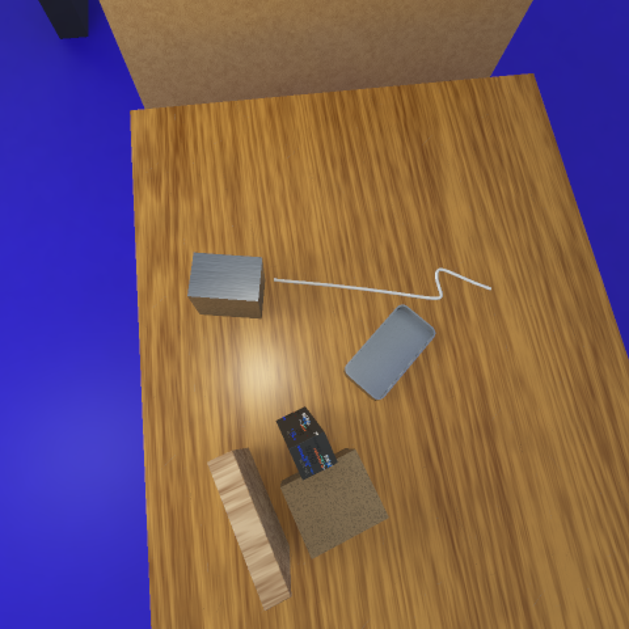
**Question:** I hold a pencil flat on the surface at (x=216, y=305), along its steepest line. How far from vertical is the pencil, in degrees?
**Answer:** 0

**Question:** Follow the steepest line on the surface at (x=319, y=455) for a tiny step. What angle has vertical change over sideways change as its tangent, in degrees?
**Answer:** 21

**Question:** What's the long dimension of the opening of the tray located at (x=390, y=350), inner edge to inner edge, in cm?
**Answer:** 14.3

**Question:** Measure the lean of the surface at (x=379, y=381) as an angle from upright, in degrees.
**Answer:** 89

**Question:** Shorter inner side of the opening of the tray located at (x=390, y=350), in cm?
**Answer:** 6.9

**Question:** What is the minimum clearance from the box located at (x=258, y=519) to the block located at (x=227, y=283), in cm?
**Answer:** 19.9

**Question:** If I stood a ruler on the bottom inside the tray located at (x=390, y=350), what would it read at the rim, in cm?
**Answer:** 1.7

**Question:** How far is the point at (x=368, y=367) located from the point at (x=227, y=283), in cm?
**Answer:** 25.5

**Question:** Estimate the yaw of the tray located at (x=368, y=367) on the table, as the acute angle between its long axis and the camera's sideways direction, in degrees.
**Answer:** 49

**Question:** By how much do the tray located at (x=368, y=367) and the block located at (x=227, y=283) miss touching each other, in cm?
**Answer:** 15.3

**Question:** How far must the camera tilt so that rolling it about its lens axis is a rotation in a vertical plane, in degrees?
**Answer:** 74

